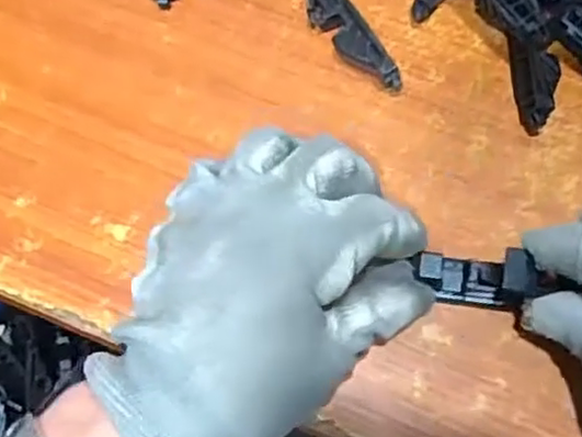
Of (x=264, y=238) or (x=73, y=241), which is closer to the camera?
(x=264, y=238)

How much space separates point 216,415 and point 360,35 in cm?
18.9

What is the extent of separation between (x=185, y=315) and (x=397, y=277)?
0.088 m

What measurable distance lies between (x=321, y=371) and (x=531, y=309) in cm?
8.9

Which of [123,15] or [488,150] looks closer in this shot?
[488,150]

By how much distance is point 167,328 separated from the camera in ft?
0.809

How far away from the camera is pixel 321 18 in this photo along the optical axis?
344 millimetres

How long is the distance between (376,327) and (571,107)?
0.504ft

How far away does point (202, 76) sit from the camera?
13.64 inches

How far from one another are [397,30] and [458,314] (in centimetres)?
14.8

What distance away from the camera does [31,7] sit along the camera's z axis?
0.365m

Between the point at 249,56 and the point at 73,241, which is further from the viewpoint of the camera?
the point at 249,56

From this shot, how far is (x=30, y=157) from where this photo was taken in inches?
13.14

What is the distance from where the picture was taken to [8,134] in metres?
0.339

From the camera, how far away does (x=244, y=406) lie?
240 millimetres

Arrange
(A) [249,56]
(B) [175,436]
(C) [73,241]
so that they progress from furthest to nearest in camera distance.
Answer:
(A) [249,56] → (C) [73,241] → (B) [175,436]

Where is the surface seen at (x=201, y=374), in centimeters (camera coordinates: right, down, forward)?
(-2.9, 5.1, 23.6)

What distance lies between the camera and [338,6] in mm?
340

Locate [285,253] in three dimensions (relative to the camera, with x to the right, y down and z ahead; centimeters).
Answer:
(-0.2, 1.2, 24.0)

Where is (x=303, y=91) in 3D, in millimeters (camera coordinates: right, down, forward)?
(6, -62, 342)

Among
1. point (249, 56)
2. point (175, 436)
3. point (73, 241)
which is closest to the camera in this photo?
point (175, 436)

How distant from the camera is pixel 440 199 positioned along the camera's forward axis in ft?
1.047
